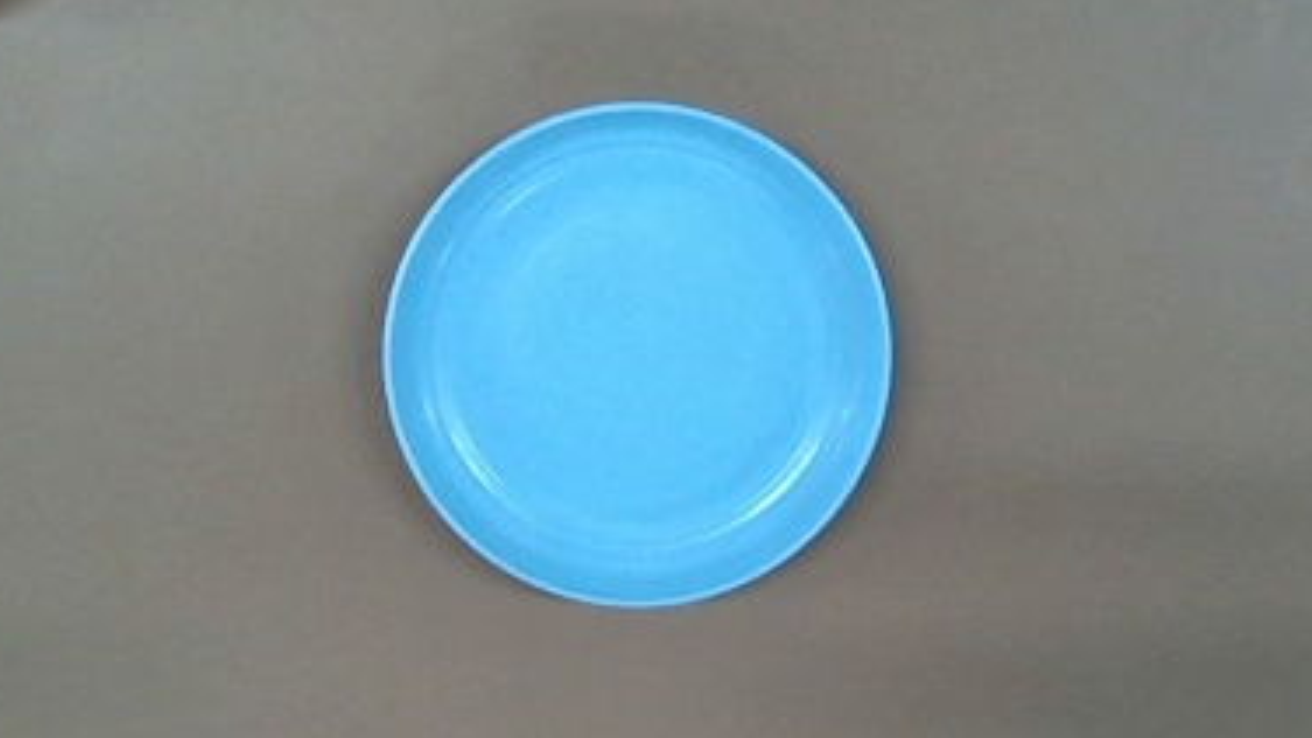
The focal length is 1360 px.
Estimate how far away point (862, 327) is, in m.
0.54
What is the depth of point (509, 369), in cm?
54.8
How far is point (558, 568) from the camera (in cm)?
55.2
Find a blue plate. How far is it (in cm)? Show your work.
Pixel: (638, 316)
Edges: (386, 355), (890, 355)
Apparent span = 890 − 386 = 504 px
Real span ≈ 19.9 cm
Depth = focal length × real span / apparent span = 1360 × 19.9 / 504 = 53.7 cm
